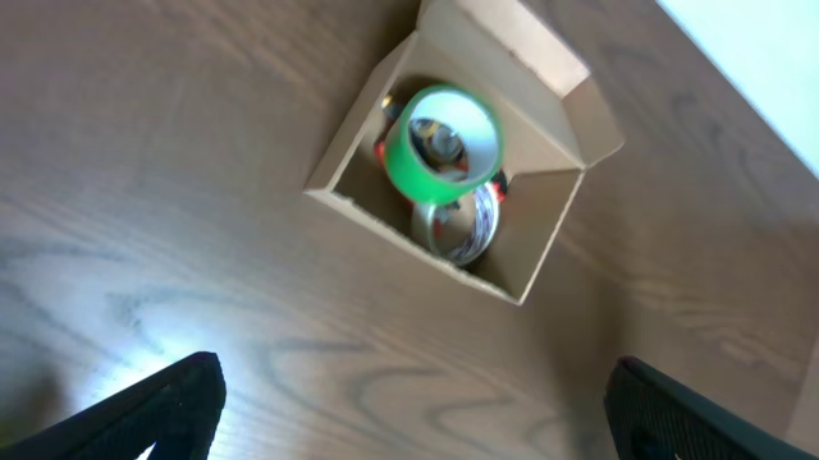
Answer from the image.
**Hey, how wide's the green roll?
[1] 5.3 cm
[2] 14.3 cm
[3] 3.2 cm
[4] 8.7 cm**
[4]

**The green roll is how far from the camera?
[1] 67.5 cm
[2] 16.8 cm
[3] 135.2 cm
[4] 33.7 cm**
[4]

